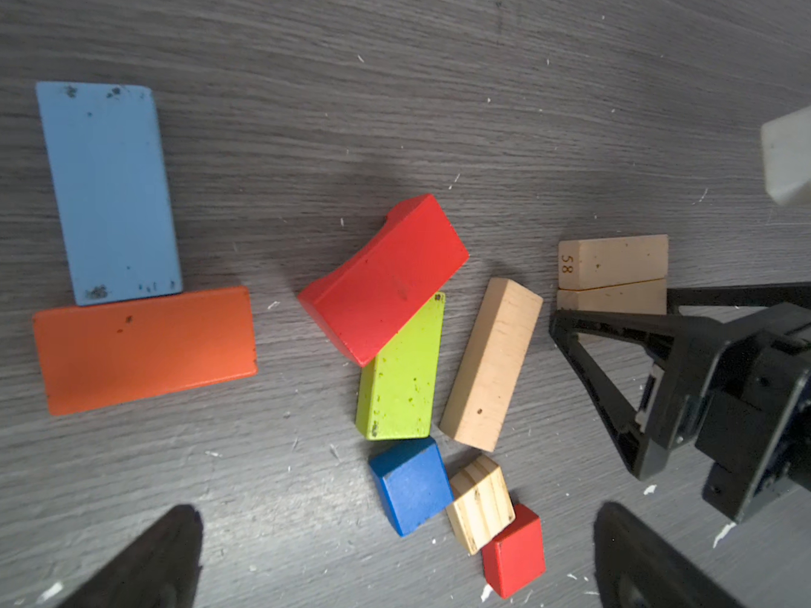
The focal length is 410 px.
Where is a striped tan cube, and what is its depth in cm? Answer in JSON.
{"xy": [479, 503], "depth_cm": 19.4}
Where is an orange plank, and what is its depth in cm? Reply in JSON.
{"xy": [146, 350], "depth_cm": 12.9}
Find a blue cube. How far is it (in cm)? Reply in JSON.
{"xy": [410, 485], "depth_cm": 17.5}
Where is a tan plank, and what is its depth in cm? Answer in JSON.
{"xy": [491, 362], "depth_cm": 19.1}
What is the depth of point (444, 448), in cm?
20.0
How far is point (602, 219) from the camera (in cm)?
23.6
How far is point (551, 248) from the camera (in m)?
0.221
